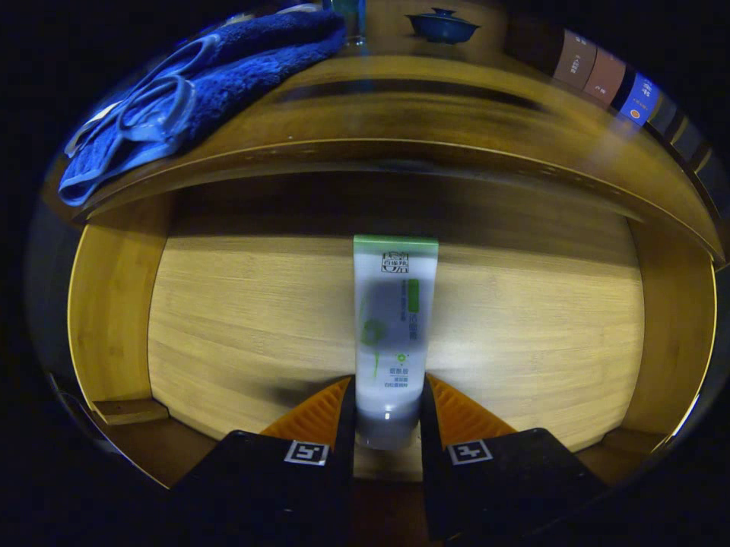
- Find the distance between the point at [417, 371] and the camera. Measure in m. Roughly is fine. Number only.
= 0.10
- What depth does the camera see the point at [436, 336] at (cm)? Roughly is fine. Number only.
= 13
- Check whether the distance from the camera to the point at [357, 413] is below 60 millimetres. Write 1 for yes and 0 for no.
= 0
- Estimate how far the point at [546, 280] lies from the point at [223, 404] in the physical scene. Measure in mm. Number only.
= 259
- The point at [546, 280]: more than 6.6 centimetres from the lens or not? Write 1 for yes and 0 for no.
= 1
